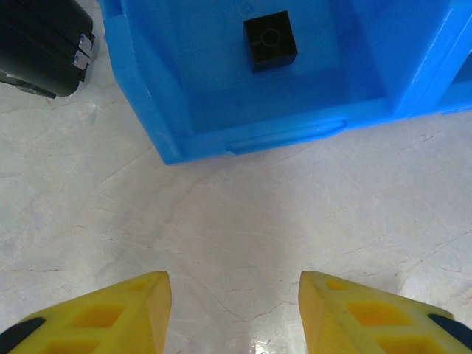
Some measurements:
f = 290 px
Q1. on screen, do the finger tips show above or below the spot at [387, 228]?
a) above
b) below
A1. b)

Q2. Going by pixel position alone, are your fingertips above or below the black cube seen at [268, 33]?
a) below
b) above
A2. a)

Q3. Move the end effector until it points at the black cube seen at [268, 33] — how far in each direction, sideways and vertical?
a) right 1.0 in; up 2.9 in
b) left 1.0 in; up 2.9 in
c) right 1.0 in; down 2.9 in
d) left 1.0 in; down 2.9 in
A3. a)

